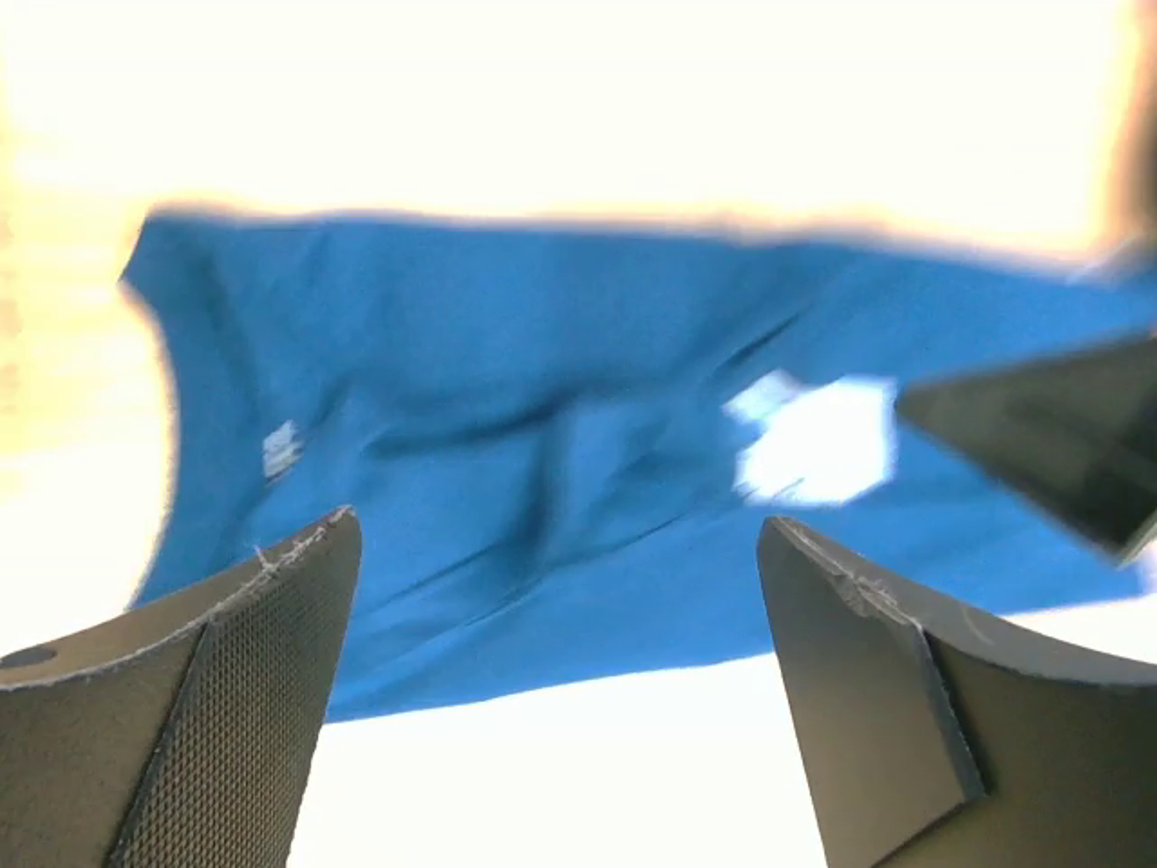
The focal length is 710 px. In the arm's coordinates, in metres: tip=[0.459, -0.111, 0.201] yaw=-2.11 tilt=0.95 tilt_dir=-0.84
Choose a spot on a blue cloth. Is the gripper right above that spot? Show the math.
Blue cloth: pixel (508, 393)
Where the gripper would land: (416, 486)
Gap right in the image: about 0.043 m
Gap up in the image: about 0.042 m
Image right, in the arm's axes = (cos(yaw), sin(yaw)) = (cos(-2.11), sin(-2.11)) = (-0.513, -0.858)
Image up, in the arm's axes = (-sin(yaw), cos(yaw)) = (0.858, -0.513)
Move = gap right * image right + gap up * image up = 0.043 * (-0.513, -0.858) + 0.042 * (0.858, -0.513) = (0.014, -0.058) m
Target = tip + move = (0.459, -0.111) + (0.014, -0.058) = (0.473, -0.169) m
Distance to move = sqrt(0.014^2 + (-0.058)^2) = 0.060 m
Lined up (within 0.02 m)? 0.060 >= 0.02, so no
